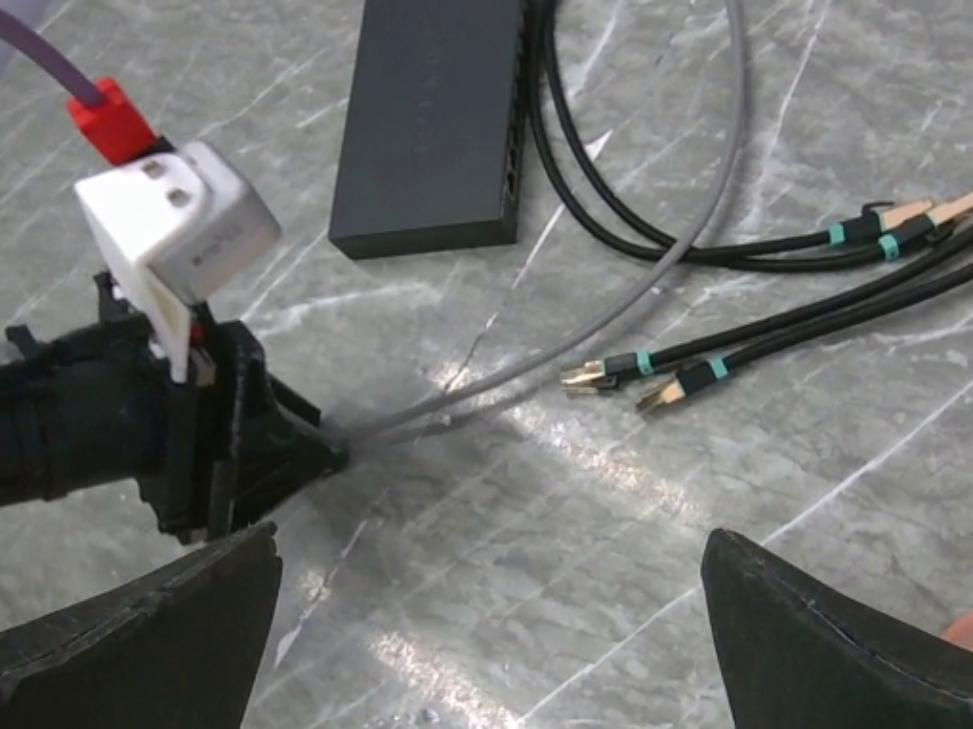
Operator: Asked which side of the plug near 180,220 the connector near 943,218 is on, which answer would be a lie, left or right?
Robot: Left
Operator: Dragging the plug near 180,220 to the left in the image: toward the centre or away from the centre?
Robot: Away from the centre
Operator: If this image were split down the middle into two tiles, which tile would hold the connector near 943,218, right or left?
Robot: Right
